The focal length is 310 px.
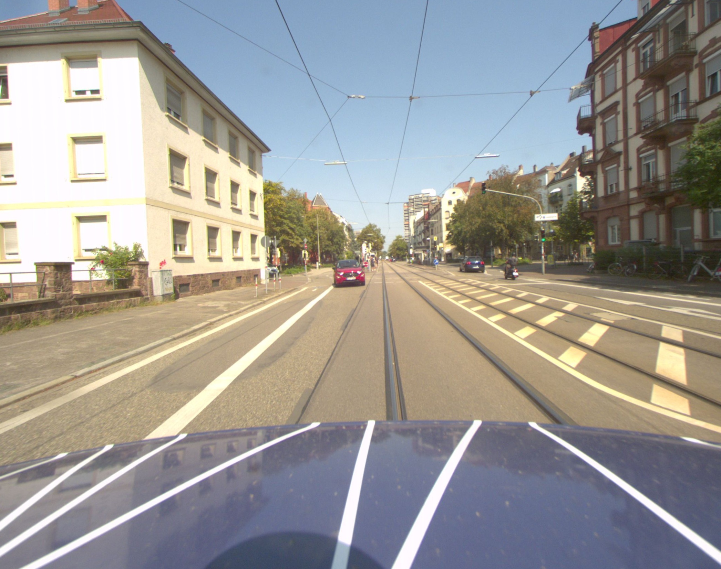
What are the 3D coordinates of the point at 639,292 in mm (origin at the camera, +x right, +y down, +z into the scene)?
(10747, 292, 11720)

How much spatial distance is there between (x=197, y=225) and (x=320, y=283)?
36.0 ft

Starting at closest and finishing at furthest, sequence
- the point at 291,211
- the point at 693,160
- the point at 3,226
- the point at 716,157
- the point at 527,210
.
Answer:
the point at 716,157, the point at 693,160, the point at 3,226, the point at 527,210, the point at 291,211

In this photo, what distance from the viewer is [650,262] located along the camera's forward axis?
14392mm

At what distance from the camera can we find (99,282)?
12.2 meters

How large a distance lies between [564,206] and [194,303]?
67185mm

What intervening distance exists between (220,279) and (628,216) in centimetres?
2668

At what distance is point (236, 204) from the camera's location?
64.5 ft

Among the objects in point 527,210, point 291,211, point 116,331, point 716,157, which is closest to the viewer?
point 116,331

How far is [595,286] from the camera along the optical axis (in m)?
14.4

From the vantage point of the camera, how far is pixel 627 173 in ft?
66.9

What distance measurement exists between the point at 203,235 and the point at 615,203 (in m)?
27.2

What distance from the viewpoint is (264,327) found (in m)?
8.31

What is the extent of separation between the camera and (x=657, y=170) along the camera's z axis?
18246 mm

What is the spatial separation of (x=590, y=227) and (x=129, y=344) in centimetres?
3555

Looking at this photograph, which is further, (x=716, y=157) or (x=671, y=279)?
(x=671, y=279)

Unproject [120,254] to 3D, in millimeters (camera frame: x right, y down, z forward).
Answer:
(-8991, -1188, 12102)

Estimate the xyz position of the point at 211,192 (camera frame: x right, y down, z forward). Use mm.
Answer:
(-7982, -5003, 16903)

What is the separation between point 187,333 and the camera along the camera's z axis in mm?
8253

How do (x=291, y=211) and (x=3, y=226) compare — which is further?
(x=291, y=211)

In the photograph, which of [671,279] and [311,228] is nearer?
[671,279]

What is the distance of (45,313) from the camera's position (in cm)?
860

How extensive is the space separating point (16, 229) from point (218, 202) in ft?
24.9
